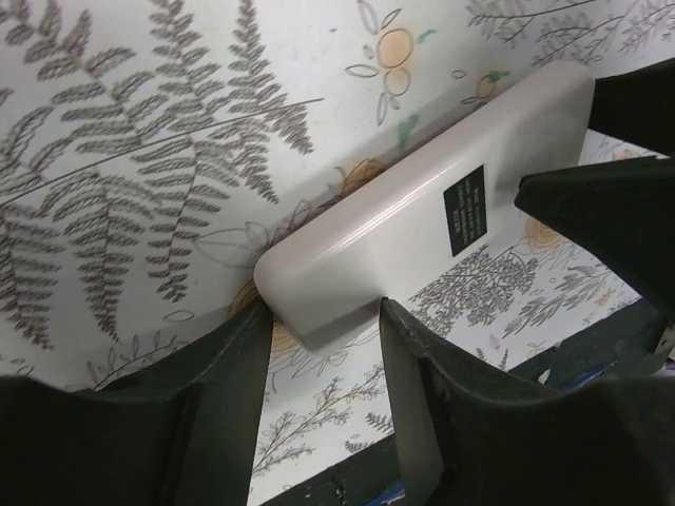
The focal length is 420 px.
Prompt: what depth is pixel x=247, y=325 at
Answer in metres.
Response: 0.112 metres

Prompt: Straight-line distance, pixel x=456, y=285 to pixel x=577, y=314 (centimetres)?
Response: 12.7 centimetres

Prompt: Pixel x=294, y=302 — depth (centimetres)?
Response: 12.8 centimetres

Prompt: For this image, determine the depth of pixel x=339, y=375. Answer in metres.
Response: 0.188 metres

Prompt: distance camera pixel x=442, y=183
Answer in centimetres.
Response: 13.1 centimetres

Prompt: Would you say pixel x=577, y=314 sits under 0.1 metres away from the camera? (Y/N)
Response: N

